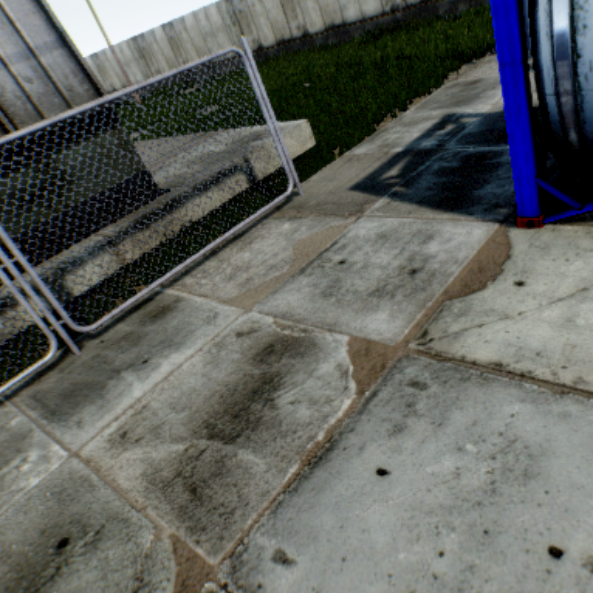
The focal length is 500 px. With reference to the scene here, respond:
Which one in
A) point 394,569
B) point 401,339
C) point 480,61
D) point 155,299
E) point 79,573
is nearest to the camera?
point 394,569

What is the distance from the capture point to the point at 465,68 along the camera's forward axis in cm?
1194

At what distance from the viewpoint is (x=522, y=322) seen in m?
3.51

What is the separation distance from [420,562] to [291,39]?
93.5 ft

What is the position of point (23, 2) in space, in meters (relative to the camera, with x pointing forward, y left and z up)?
(7.47, 3.74, 4.10)

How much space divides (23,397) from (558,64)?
227 inches

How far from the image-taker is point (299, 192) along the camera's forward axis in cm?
755

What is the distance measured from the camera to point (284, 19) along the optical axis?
26.2 metres

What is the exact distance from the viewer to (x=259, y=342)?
4599mm

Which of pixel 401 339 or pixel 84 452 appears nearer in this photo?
pixel 401 339

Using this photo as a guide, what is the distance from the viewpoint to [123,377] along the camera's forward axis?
498 cm

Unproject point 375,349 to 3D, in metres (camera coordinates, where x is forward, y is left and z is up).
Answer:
(3.90, -0.65, -0.42)

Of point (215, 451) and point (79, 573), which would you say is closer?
point (79, 573)

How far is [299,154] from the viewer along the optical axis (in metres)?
9.65

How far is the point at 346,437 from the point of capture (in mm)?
3252

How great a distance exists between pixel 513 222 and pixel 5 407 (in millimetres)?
5395

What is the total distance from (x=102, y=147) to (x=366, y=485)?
7.03m

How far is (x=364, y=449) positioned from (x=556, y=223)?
116 inches

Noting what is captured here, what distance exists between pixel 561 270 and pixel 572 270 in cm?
8

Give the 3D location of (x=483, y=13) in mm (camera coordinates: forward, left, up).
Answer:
(16233, -6392, 9596)

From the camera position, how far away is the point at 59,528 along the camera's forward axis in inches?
141

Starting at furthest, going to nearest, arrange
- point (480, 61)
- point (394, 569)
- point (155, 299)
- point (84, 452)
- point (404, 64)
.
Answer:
point (404, 64) → point (480, 61) → point (155, 299) → point (84, 452) → point (394, 569)
